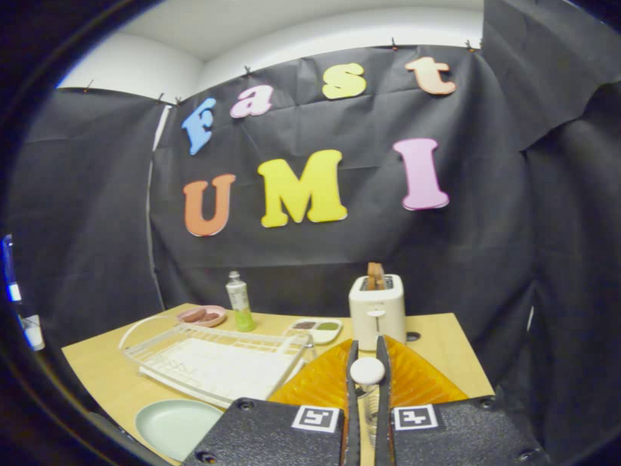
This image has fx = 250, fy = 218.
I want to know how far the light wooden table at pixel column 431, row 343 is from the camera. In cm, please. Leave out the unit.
48.2

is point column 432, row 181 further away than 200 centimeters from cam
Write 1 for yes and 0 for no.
0

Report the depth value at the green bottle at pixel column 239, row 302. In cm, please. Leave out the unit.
71.0

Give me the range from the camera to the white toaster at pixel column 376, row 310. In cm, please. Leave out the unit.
49.4

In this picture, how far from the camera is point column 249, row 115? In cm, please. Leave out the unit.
101.1

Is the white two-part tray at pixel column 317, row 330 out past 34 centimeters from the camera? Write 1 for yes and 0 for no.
1

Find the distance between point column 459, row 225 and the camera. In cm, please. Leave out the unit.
74.4

